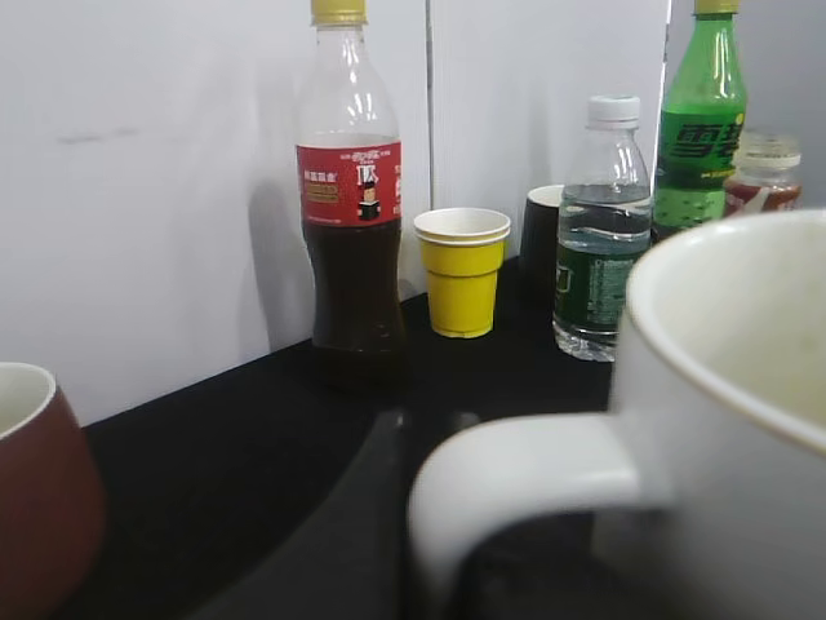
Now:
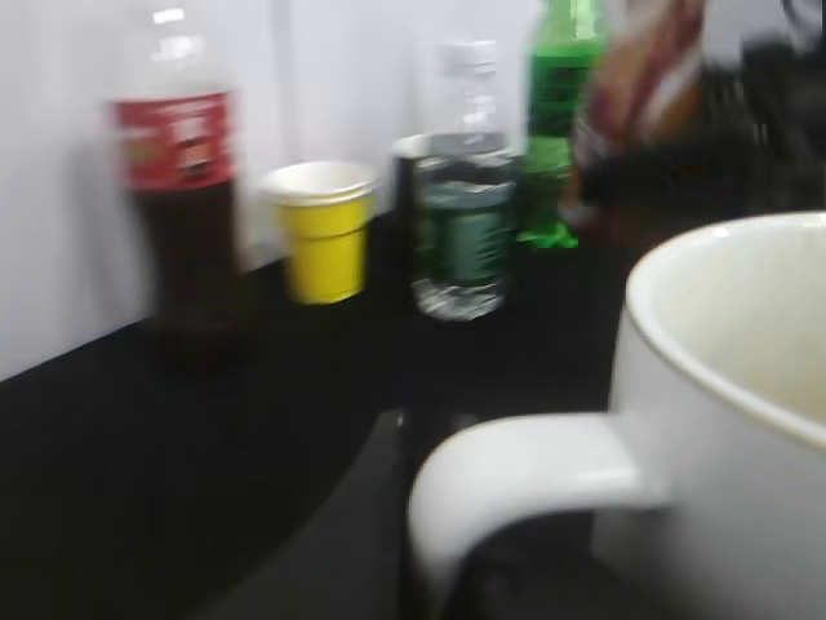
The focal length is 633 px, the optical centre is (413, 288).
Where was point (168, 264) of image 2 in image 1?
[333, 291]
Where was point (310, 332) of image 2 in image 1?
[448, 363]
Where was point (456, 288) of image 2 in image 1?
[586, 332]
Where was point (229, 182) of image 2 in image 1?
[394, 222]
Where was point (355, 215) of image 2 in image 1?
[492, 257]
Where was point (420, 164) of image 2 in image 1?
[559, 212]
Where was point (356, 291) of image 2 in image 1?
[490, 328]
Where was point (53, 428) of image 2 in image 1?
[231, 427]
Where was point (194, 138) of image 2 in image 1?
[367, 183]
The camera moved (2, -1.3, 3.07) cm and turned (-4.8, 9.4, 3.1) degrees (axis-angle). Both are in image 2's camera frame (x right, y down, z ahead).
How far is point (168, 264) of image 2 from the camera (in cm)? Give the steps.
Same point in image 1: (333, 291)
Lens distortion: small
Without the rotation = (333, 291) rotated by (4.8, -9.4, -3.1) degrees = (223, 244)
Disparity in x = 223 − 168 = 55 px
Pixels from centre = 223 − 413 = -190 px
Depth = (focal length × move right − pixels from centre × move ahead) ÷ disparity = (633 × 2 − (-190) × 3.07) ÷ 55 = (1266 − (-583.3)) ÷ 55 = 1849.3 ÷ 55 = 33.6 cm
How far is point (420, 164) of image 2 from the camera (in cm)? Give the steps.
Same point in image 1: (559, 212)
Lens distortion: small
Without the rotation = (559, 212) rotated by (4.8, -9.4, -3.1) degrees = (448, 155)
Disparity in x = 448 − 420 = 28 px
Pixels from centre = 448 − 413 = 35 px
Depth = (focal length × move right − pixels from centre × move ahead) ÷ disparity = (633 × 2 − 35 × 3.07) ÷ 28 = (1266 − 107.45) ÷ 28 = 1158.55 ÷ 28 = 41.4 cm
